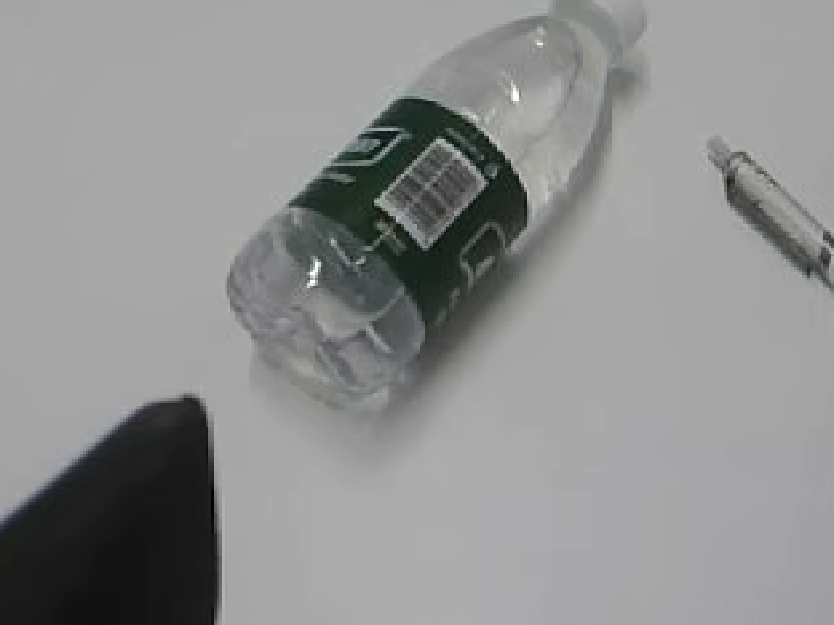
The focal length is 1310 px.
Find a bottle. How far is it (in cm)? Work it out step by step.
Position in the image: (359, 271)
Endpoints: (380, 116), (518, 238)
Size in pixels = sqrt((518 - 380)^2 + (238 - 116)^2) = 184 px
Physical size ≈ 5.6 cm
Distance = focal length * physical size / size in pixels = 1310 * 5.6 / 184 = 39.9 cm
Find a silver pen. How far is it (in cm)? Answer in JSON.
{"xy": [768, 206], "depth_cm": 43.3}
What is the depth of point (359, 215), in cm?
36.8
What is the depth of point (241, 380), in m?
0.41
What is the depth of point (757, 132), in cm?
46.7
